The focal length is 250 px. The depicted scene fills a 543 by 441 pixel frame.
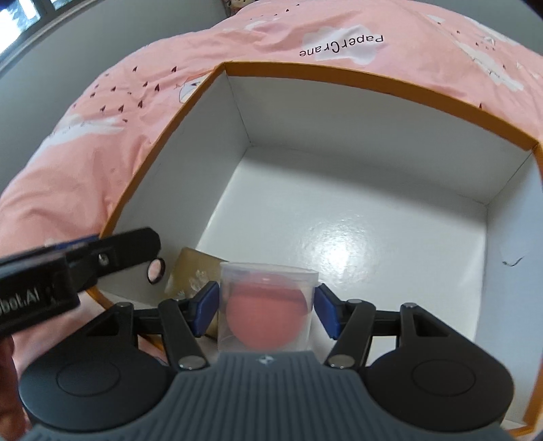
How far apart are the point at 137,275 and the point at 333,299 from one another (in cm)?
14.5

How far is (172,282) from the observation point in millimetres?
195

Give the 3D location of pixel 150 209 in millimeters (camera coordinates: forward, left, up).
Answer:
(175, 86, 14)

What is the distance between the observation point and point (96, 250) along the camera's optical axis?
0.09 metres

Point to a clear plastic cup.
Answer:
(267, 275)

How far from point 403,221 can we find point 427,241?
32mm

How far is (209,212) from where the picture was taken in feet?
0.84

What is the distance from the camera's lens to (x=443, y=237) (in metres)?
0.21

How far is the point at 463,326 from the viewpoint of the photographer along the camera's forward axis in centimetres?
17.1

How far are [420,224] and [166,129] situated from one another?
24.1 centimetres

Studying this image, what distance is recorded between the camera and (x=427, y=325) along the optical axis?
73 mm

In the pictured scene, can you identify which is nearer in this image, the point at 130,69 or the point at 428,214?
the point at 428,214

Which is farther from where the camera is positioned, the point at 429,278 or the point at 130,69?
the point at 130,69

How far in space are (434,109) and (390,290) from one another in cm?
15.8

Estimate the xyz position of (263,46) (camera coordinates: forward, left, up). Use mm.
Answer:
(438, 8, 383)

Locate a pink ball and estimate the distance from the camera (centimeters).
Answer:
(265, 322), 11.8 centimeters

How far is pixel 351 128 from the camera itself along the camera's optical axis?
0.21 metres

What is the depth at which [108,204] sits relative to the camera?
0.888ft

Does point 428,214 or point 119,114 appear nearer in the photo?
point 428,214
